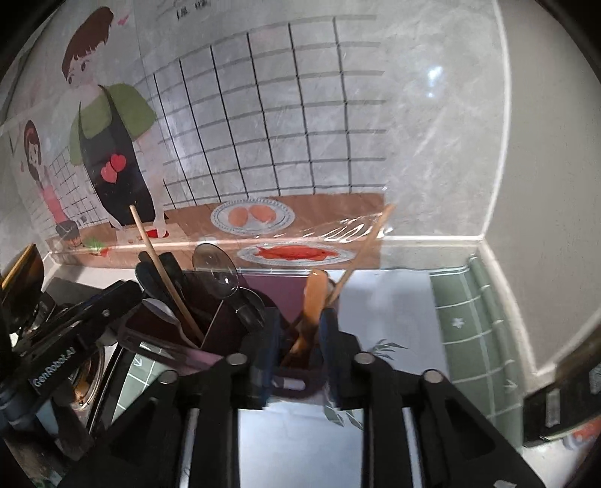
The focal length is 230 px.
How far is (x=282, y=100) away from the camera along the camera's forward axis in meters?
0.19

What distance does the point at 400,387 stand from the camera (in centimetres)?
6.5

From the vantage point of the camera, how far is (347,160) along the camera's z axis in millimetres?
222

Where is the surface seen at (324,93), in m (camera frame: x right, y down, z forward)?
(0.023, -0.152, 0.178)

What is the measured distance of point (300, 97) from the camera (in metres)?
0.18

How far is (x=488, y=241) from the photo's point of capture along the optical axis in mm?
228

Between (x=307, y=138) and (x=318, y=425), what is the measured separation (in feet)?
0.92

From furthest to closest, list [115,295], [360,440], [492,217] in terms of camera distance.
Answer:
[492,217]
[360,440]
[115,295]

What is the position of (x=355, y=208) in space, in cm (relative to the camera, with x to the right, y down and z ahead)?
(6.4, -5.4, 25.8)

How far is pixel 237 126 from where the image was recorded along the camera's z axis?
21.2 centimetres

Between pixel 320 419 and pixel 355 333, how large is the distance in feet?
0.34

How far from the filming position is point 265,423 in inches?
7.13

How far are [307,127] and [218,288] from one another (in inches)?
6.85

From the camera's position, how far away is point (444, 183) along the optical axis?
213mm

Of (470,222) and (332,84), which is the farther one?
(470,222)

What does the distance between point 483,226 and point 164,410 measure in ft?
1.15

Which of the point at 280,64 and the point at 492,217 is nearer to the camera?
the point at 280,64
